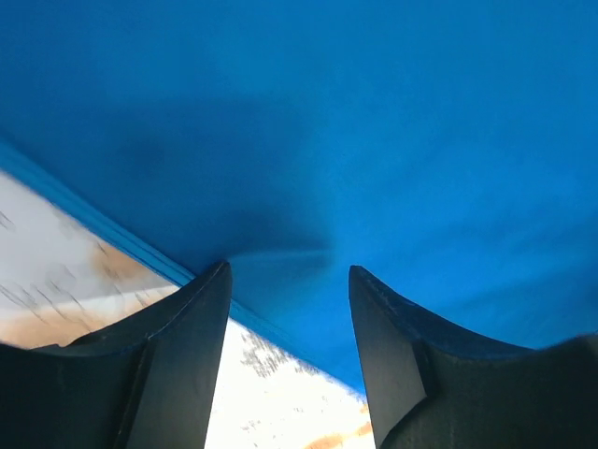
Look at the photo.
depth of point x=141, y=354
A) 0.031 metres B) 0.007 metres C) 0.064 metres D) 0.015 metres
C) 0.064 metres
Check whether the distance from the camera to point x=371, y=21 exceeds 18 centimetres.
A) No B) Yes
A) No
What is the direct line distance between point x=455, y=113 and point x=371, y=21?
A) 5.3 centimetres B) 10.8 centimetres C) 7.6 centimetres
A) 5.3 centimetres
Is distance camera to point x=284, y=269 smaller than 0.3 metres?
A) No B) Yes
B) Yes
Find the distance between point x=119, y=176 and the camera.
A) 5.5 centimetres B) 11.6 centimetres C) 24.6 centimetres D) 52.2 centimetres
B) 11.6 centimetres
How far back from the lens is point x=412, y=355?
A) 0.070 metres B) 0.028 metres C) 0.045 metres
A) 0.070 metres
